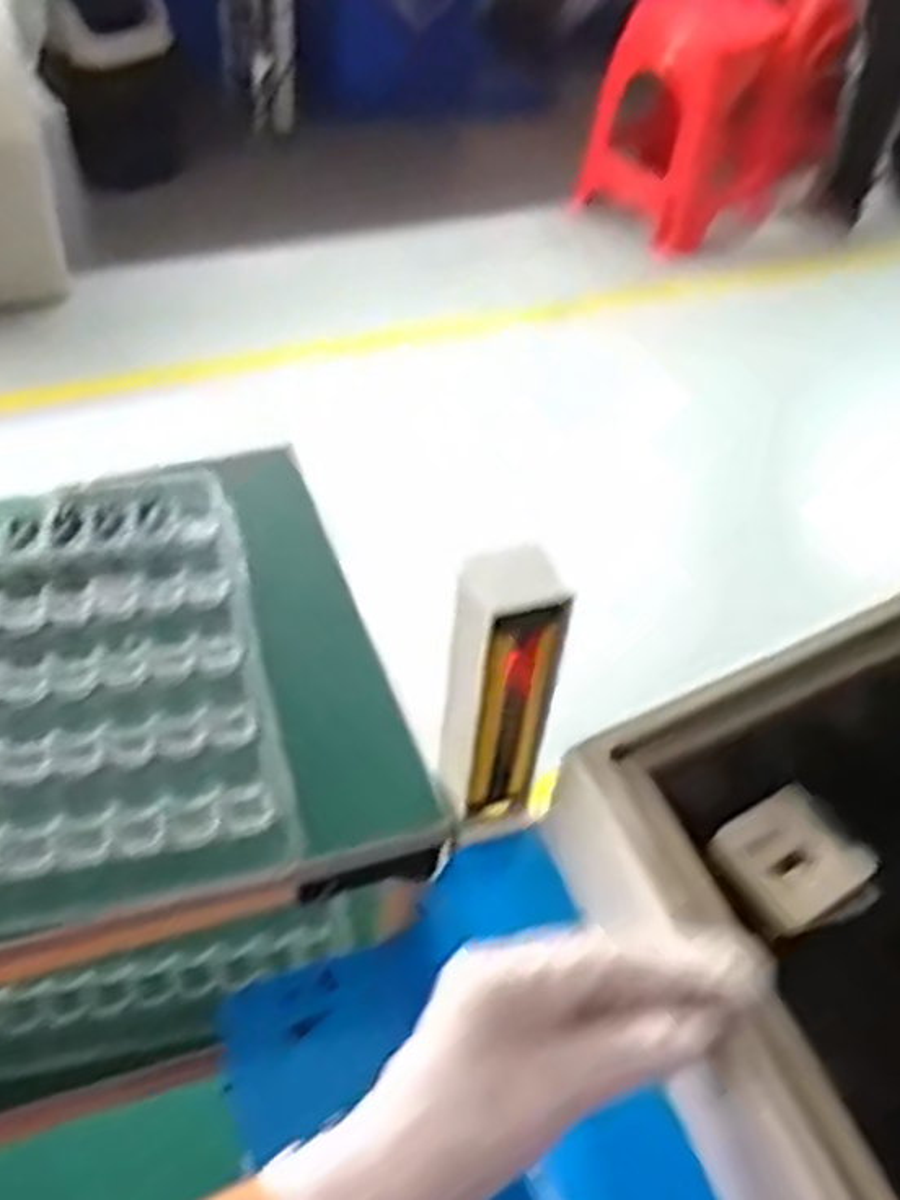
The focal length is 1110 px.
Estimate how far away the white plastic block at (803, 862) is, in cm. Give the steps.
Endpoints: (763, 800), (849, 917)
True span: about 6.3 cm
Span in pixels = sqrt((849 - 763)^2 + (917 - 800)^2) = 145 px
Distance from the camera = focal length * true span / span in pixels = 1110 * 6.3 / 145 = 48.2 cm
